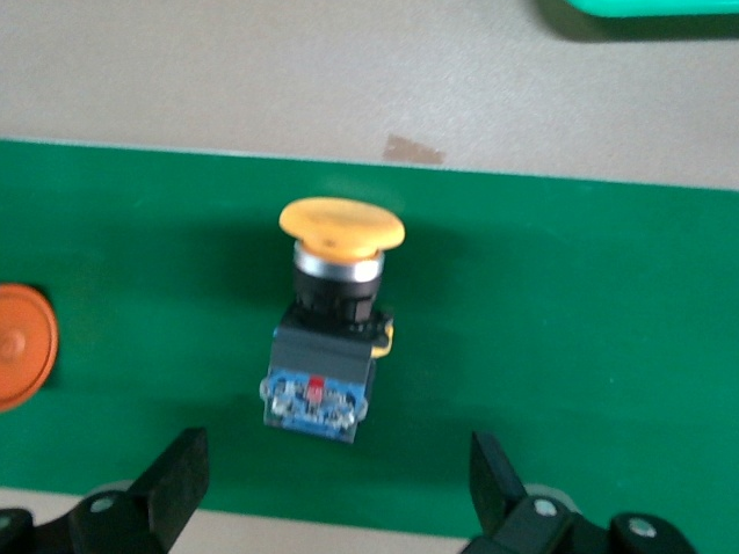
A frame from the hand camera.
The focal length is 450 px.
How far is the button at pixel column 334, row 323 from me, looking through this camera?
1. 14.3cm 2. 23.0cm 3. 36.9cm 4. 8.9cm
1.
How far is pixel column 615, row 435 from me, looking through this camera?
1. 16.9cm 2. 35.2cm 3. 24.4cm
1.
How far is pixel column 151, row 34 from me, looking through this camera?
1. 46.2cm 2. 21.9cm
2.
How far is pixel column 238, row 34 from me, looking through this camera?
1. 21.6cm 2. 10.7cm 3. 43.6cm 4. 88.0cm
1.
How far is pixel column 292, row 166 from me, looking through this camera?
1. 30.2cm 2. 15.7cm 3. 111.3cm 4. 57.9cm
2.
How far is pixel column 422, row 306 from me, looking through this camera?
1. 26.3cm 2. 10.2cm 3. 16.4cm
3.
